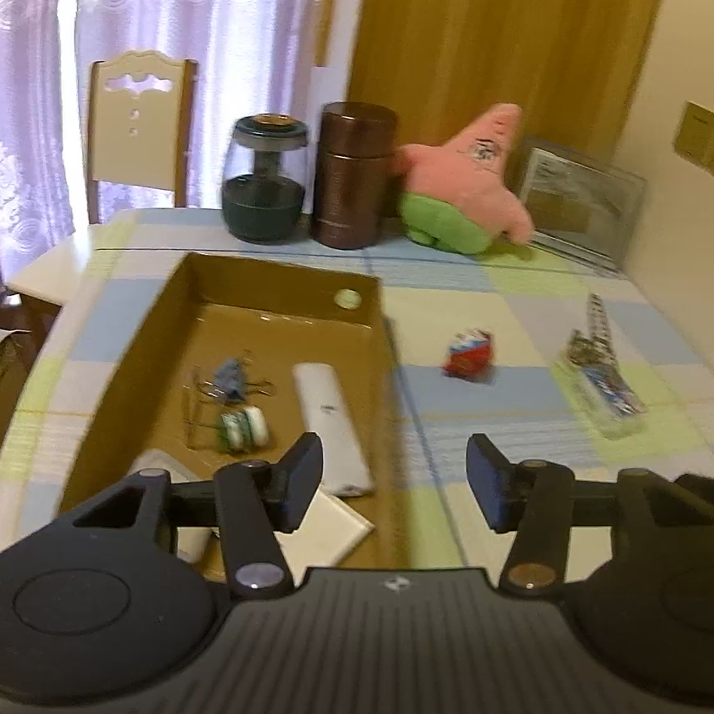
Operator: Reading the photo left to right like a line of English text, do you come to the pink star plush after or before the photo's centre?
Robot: after
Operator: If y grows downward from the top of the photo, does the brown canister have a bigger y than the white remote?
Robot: no
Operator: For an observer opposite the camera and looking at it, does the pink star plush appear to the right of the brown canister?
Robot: no
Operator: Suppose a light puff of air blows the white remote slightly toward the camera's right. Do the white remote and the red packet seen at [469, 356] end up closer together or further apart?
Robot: closer together
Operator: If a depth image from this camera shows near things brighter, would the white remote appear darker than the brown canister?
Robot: no
